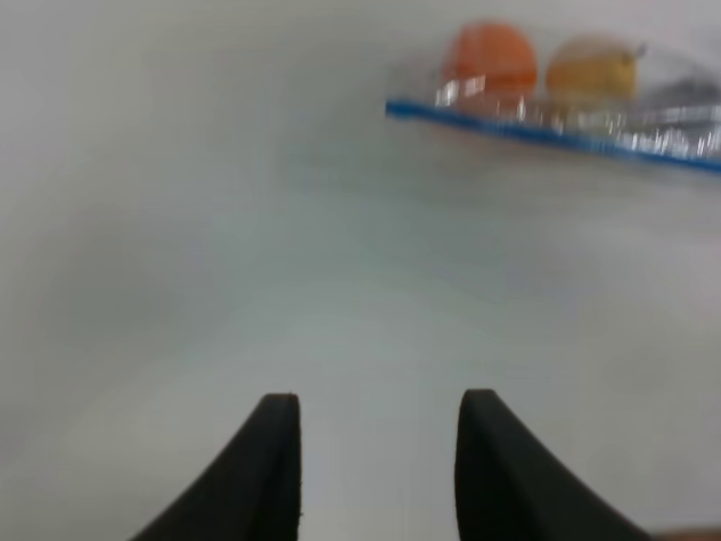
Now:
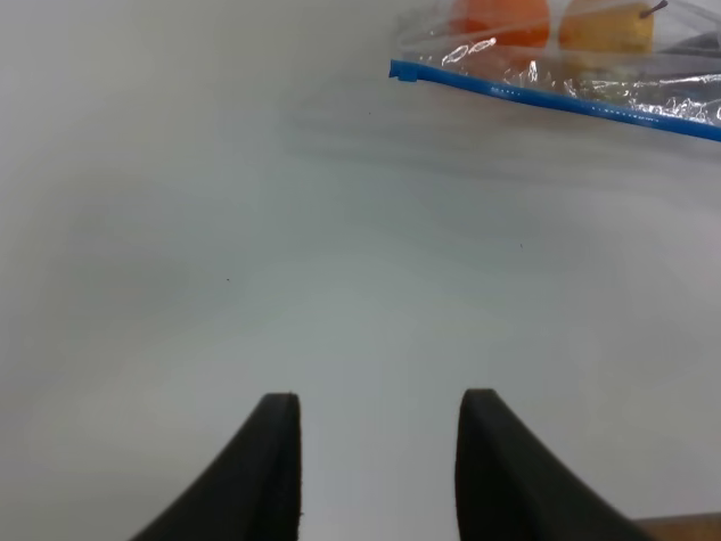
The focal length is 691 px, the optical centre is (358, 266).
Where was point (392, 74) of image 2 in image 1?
[387, 113]
